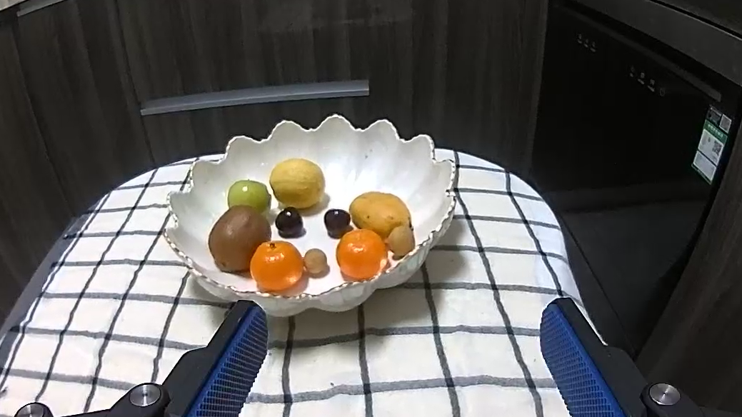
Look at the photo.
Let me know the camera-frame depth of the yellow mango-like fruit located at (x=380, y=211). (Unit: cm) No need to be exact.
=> 42 cm
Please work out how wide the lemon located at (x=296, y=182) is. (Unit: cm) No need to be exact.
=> 6 cm
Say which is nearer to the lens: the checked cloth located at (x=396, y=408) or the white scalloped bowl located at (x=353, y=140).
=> The checked cloth
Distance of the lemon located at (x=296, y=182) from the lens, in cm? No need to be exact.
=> 45 cm
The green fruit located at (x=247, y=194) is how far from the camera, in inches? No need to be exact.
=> 17 in
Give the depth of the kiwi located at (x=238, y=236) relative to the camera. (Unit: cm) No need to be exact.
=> 38 cm
